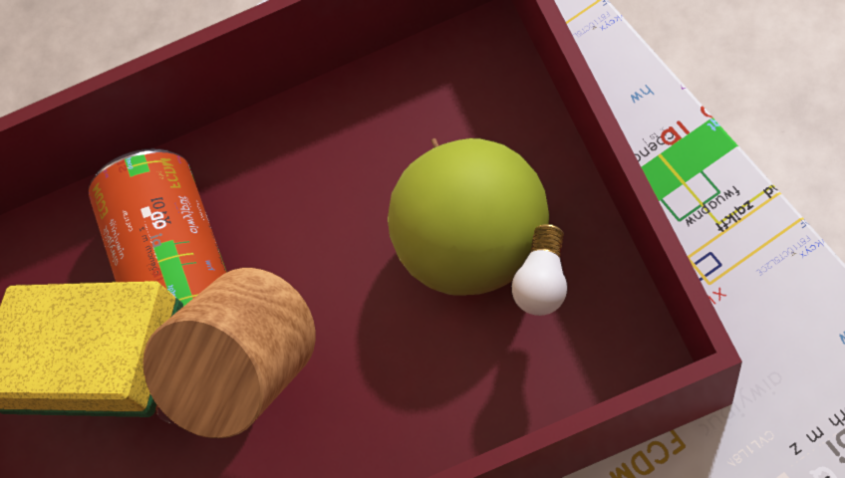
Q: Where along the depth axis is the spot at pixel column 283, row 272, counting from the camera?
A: 0.666m
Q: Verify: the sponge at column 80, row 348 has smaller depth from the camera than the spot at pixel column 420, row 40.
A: Yes
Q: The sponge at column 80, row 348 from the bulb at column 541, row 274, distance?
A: 0.212m
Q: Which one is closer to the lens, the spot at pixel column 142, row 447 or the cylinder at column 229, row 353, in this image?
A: The cylinder at column 229, row 353
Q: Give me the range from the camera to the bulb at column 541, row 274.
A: 0.570m
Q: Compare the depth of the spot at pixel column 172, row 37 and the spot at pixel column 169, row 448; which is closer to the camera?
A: The spot at pixel column 169, row 448
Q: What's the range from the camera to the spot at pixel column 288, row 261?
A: 0.668m
